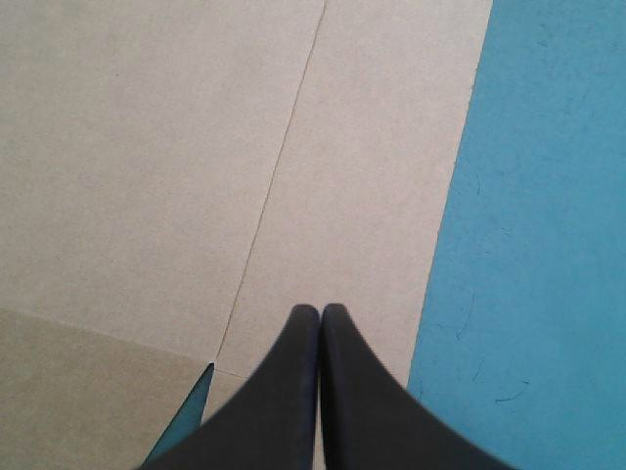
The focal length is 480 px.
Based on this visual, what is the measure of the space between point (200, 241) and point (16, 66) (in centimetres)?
14.3

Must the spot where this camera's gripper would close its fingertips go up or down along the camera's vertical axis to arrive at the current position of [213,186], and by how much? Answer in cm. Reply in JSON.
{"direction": "up", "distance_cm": 4.6}

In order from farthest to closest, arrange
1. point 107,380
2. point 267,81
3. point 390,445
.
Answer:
point 267,81
point 107,380
point 390,445

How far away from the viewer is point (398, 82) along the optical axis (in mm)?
290

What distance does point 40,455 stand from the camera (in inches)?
9.29

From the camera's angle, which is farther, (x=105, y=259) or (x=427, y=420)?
(x=105, y=259)

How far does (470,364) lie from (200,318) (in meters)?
0.148

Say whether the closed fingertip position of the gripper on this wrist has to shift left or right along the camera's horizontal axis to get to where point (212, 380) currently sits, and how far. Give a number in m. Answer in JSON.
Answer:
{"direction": "left", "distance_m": 0.053}

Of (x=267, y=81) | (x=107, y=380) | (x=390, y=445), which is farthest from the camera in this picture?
(x=267, y=81)

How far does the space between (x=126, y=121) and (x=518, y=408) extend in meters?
0.265

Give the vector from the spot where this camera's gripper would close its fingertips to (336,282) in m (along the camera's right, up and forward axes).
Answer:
(0.012, -0.006, 0.142)

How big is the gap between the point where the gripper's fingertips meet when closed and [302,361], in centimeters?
3.2

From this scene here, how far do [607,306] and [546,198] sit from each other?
0.069m

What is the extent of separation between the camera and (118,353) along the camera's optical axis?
24.8cm

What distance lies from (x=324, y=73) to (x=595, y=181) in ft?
0.565

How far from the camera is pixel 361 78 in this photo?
288mm

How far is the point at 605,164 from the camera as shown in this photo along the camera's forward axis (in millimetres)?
291

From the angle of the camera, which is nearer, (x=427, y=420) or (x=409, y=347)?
(x=427, y=420)

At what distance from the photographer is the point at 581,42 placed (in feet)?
0.998

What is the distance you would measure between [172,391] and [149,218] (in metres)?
0.090

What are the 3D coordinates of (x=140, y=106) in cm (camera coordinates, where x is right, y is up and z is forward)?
(-9.7, 6.0, 27.3)

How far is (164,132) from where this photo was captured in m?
0.272

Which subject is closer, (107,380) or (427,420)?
(427,420)

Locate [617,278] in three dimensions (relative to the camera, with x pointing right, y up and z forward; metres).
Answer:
(0.174, -0.038, 0.278)

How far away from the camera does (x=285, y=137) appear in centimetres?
27.8

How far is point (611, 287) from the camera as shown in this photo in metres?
0.277

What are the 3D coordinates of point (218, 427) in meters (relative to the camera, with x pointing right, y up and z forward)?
(-0.013, -0.031, 0.069)
